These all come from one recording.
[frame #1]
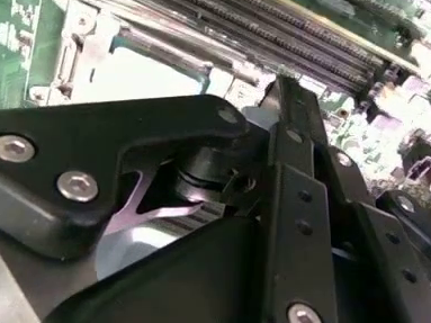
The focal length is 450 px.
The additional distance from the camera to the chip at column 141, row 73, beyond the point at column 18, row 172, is 11 centimeters.
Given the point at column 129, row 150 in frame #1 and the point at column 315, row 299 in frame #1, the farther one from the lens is the point at column 129, row 150 in frame #1.
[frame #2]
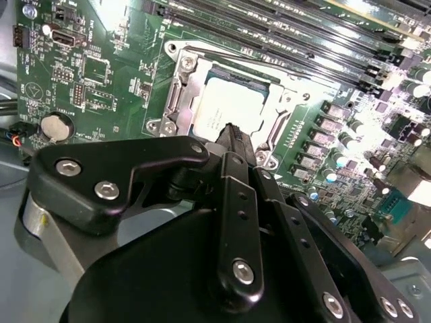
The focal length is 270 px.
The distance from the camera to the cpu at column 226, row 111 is 18 centimeters.
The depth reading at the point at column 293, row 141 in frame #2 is 20 centimeters.
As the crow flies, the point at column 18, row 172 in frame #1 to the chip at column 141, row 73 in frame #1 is 12 centimeters.
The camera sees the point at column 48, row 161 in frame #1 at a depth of 8 centimeters.
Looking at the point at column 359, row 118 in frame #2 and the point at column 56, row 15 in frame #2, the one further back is the point at column 359, row 118 in frame #2.
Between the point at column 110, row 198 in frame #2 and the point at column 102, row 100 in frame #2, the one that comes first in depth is the point at column 110, row 198 in frame #2.
